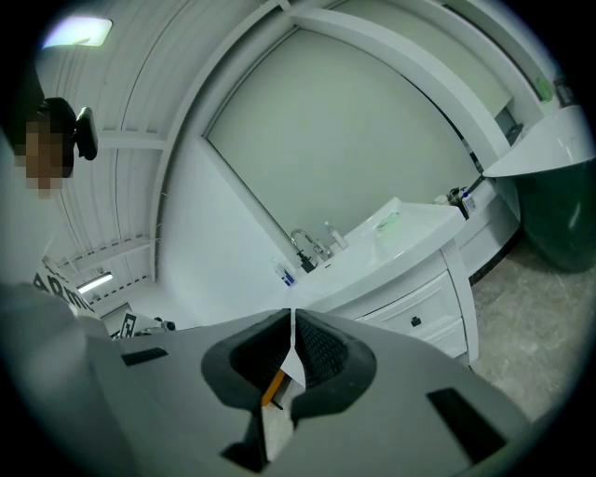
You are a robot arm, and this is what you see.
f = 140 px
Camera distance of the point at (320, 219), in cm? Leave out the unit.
101.6
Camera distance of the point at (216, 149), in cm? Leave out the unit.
118.0
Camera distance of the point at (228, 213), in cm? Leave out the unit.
110.6
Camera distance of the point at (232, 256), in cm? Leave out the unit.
122.5
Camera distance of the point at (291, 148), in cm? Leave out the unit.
93.6
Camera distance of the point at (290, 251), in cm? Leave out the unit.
107.4
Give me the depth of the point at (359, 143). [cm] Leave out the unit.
77.2
